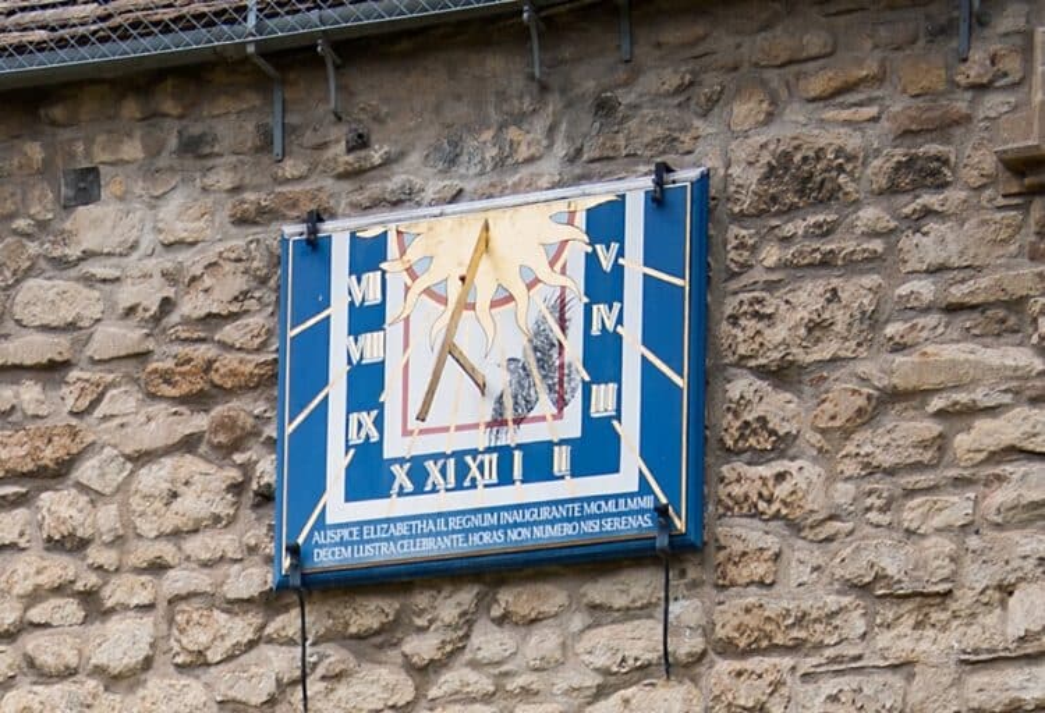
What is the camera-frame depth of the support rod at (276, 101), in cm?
1399.2
